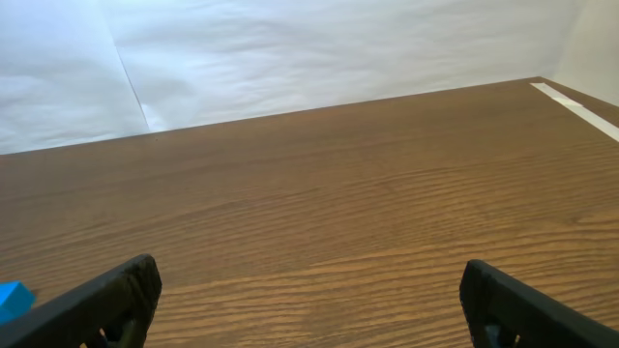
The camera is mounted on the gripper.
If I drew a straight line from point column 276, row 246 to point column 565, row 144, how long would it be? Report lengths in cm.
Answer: 42.9
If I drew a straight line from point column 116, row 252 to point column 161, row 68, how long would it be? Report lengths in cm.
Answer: 34.2
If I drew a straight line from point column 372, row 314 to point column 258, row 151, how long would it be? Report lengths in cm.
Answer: 32.2
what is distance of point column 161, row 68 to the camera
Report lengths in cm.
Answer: 54.7
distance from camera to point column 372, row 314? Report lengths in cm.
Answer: 26.1
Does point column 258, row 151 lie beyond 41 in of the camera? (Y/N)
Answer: N.
